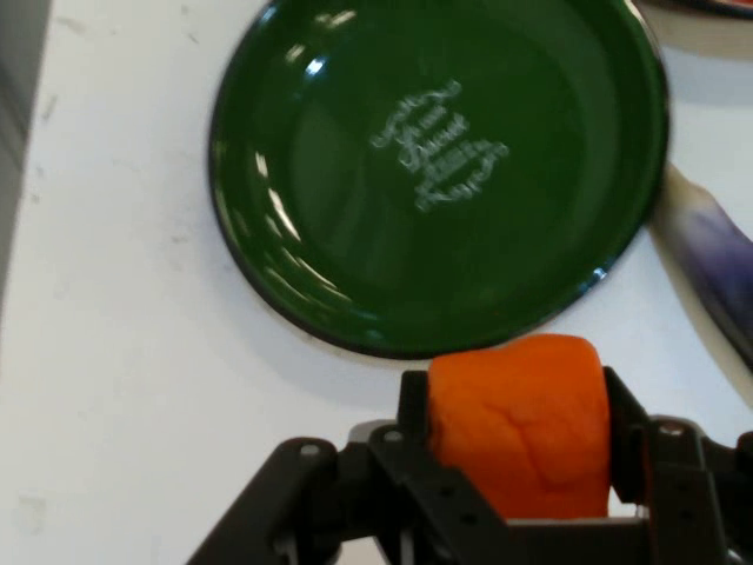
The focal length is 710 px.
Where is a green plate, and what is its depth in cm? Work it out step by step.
Location: (435, 170)
Edge pixels: (211, 178), (659, 178)
Size in pixels = 659 - 211 = 448 px
Real size ≈ 21.6 cm
Depth = focal length · real size / size in pixels = 710 · 21.6 / 448 = 34.2 cm
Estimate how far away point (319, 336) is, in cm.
33.7
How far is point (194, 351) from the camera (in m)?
0.383
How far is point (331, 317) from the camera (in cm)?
34.6
